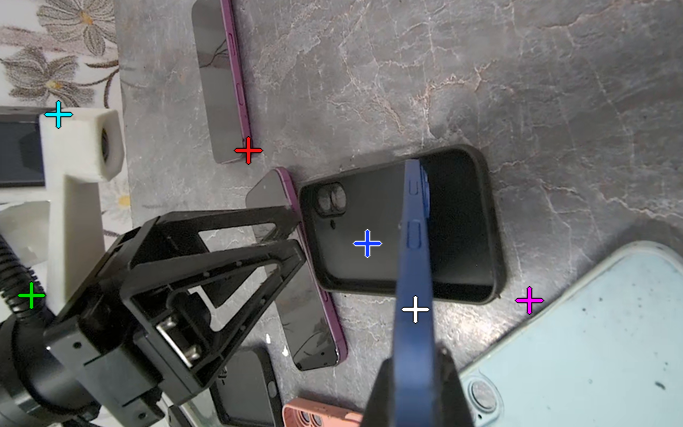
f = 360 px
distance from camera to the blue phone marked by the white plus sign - 7.7 centimeters
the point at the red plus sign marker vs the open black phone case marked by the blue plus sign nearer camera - the open black phone case marked by the blue plus sign
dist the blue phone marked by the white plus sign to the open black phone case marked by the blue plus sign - 16.4 centimeters
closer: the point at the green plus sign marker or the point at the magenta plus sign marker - the point at the magenta plus sign marker
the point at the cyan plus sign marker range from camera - 19.0 centimeters
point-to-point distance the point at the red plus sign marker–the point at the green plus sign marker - 17.6 centimeters
